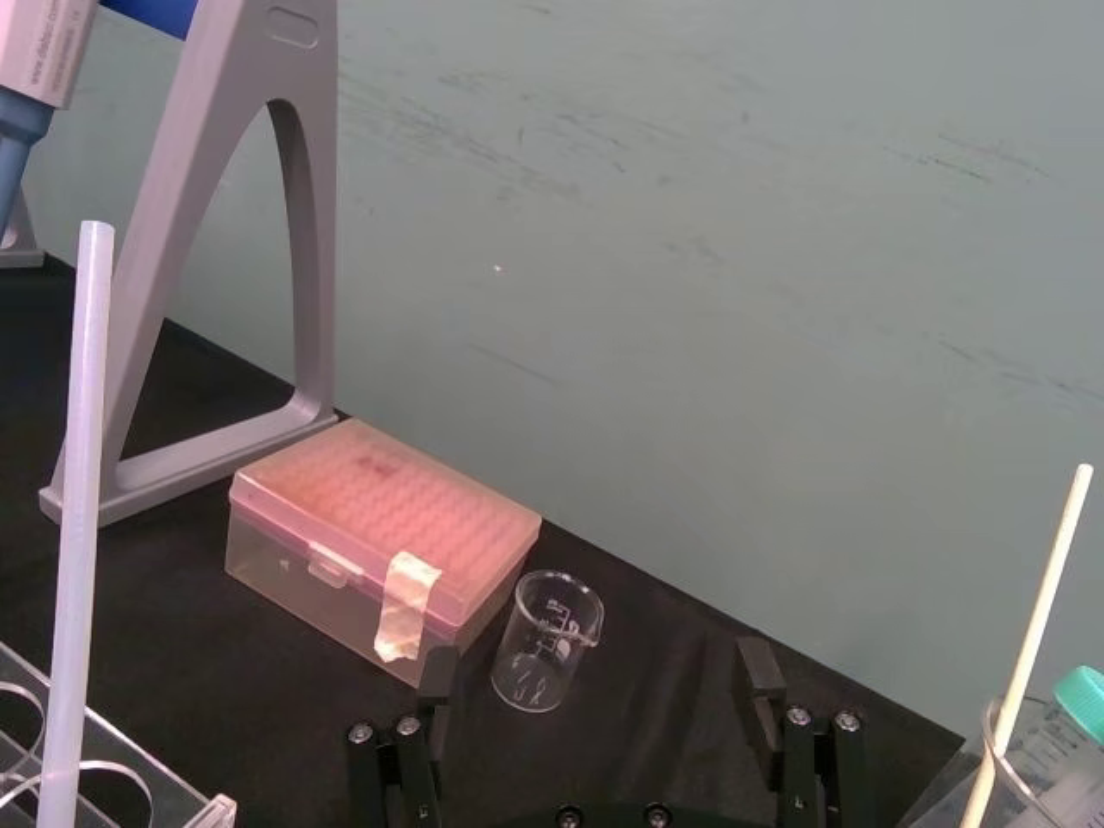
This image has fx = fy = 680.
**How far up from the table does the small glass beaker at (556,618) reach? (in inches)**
1.8

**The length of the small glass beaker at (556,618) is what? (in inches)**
2.4

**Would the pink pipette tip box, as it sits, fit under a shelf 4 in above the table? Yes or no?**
Yes

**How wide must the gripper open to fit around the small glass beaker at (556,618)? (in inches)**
1.3

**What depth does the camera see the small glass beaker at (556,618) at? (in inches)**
11.9

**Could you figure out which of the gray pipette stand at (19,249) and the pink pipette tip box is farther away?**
gray pipette stand

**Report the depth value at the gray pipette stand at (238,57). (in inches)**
10.2

